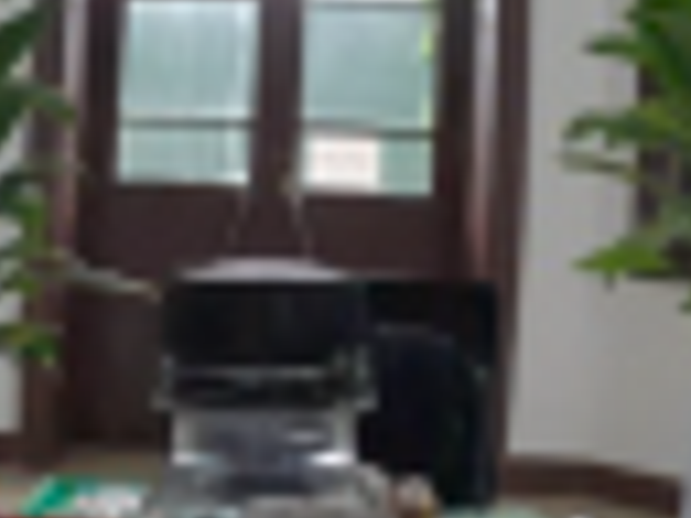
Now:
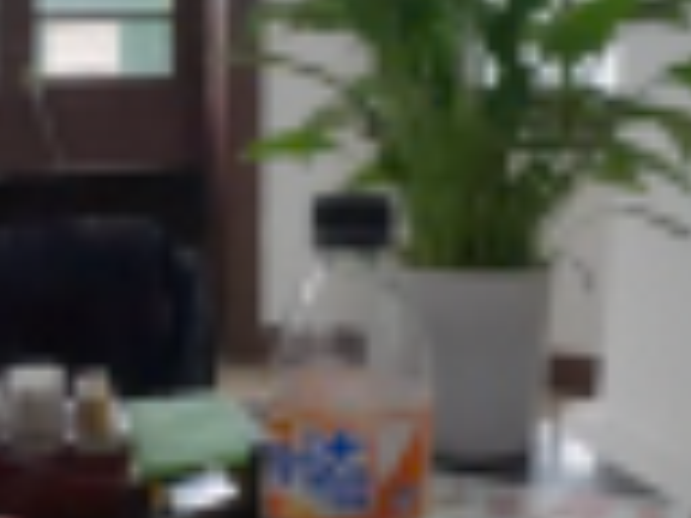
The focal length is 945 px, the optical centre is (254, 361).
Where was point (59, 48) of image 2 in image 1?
[320, 159]
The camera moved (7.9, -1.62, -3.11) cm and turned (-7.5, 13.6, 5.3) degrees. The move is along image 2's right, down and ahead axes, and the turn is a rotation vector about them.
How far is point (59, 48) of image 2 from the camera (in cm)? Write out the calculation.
Same point in image 1: (320, 159)
Lens distortion: too large to triangulate
Depth by eye ≈ 364.5 cm
